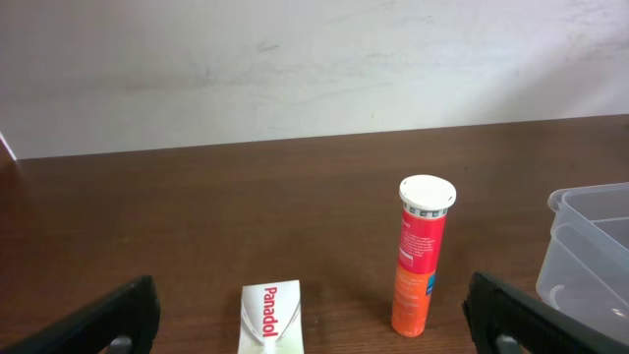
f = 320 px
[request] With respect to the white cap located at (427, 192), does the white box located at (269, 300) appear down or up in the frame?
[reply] Down.
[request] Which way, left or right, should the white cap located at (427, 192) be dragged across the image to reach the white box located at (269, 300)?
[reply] Left.
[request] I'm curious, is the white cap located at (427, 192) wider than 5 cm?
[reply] No.
